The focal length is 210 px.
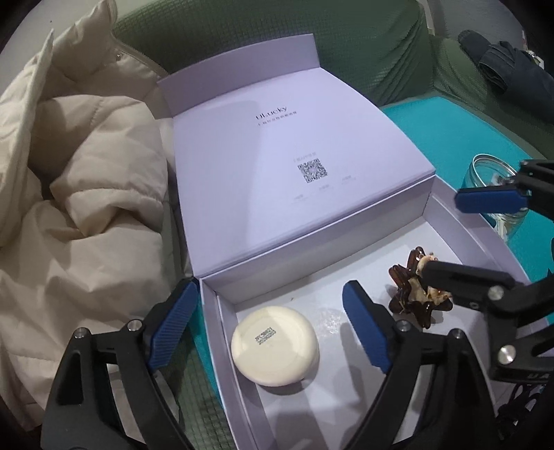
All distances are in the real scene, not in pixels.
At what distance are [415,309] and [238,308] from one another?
144 millimetres

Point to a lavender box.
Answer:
(460, 225)

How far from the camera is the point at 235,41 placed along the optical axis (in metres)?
0.21

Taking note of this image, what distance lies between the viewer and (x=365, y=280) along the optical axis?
162 mm

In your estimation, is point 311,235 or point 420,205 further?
point 420,205

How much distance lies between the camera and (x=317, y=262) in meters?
0.17

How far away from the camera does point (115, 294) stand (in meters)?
0.10

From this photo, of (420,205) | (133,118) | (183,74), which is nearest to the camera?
(133,118)

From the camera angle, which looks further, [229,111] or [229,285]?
[229,111]

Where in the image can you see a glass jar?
(495, 180)

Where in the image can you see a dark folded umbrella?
(505, 66)

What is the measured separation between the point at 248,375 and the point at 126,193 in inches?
5.65

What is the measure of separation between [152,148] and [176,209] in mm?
59

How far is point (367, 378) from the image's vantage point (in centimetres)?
11.2

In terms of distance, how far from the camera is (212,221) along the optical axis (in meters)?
0.16

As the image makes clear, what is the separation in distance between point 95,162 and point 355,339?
241 millimetres

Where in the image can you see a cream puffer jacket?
(69,208)

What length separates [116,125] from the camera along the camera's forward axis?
0.13m

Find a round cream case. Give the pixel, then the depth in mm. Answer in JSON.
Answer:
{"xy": [275, 350], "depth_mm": 104}

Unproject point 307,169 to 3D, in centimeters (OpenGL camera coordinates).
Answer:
(2.9, 4.2, -16.3)

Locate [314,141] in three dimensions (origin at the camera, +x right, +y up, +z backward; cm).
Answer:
(3.9, 7.1, -17.5)

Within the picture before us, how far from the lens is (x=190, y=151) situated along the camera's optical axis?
19.6 centimetres
